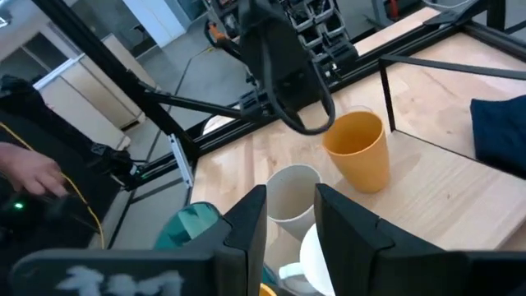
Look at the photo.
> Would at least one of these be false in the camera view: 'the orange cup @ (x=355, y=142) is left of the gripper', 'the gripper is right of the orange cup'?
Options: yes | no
yes
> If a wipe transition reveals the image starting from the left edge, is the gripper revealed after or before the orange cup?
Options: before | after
before
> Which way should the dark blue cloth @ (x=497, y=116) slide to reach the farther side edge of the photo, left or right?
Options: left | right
left
